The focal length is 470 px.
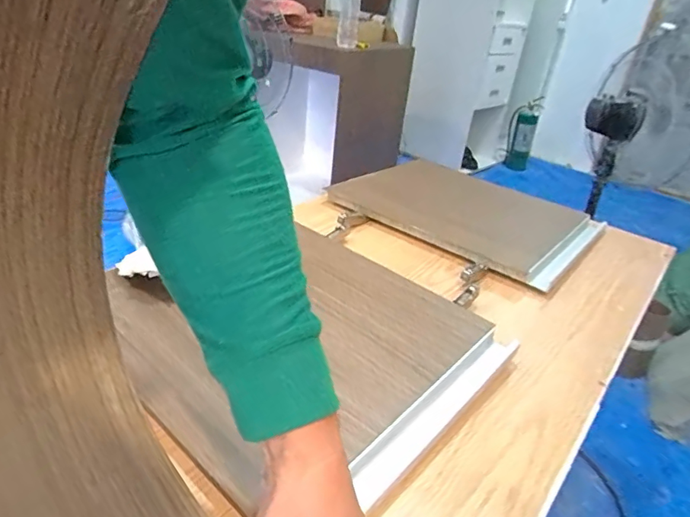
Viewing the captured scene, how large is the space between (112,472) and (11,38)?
263 mm

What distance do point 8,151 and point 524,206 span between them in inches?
38.24

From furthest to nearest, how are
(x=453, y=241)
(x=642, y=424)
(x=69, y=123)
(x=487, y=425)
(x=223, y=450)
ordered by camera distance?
(x=642, y=424)
(x=453, y=241)
(x=487, y=425)
(x=223, y=450)
(x=69, y=123)

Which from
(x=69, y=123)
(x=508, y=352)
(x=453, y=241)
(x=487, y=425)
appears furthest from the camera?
(x=453, y=241)

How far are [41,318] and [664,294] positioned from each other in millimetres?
2111

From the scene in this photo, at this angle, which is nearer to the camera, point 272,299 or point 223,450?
point 272,299

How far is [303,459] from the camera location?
0.279 metres

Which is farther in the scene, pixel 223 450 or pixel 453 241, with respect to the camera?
pixel 453 241

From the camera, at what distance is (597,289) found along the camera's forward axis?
79.0 cm

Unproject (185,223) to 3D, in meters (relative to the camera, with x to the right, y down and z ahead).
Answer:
(-0.097, -0.021, 0.288)

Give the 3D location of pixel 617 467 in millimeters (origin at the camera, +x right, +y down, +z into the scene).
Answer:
(724, 555, 1259)

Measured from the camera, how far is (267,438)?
287mm

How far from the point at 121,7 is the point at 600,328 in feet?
2.222

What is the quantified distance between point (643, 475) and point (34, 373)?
57.60 inches

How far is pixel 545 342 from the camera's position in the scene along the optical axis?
2.092 ft

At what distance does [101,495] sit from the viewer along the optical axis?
1.002 ft

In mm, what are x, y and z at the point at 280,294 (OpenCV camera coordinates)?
(-40, 22, 292)

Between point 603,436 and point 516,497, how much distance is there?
3.650ft

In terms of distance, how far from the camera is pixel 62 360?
31.4 centimetres

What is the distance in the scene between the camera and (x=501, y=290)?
74.7 cm

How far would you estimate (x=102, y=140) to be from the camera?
0.271 meters

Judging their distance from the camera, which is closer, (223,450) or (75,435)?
(75,435)

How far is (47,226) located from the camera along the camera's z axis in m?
0.286
